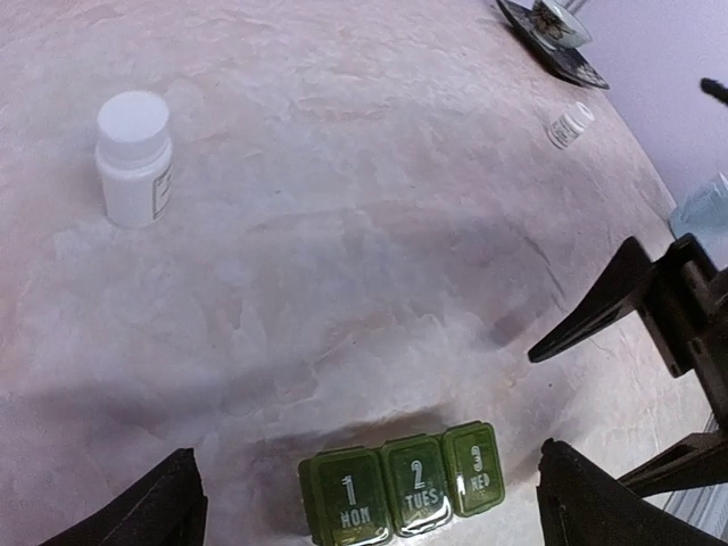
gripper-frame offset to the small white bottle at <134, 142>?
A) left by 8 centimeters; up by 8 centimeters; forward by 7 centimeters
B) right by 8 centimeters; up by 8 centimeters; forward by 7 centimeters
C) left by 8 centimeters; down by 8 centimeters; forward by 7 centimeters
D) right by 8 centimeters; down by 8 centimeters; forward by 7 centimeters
A)
